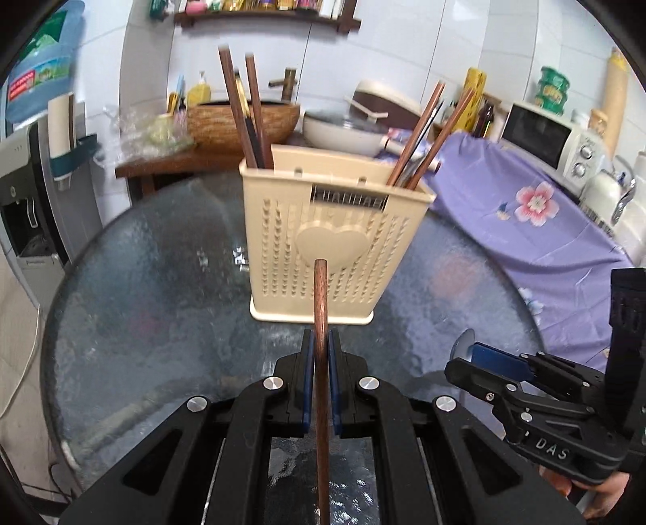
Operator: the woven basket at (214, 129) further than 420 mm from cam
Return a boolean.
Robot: True
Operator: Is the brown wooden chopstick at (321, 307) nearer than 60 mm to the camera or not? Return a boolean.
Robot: False
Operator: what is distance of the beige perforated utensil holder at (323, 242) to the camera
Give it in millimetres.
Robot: ~185 mm.
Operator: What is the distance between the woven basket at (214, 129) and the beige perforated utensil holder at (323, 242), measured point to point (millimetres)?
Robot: ~627 mm.
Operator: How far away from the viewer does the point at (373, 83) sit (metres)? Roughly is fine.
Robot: ~0.74 m.
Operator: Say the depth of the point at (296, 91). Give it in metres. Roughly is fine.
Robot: ~0.86 m.
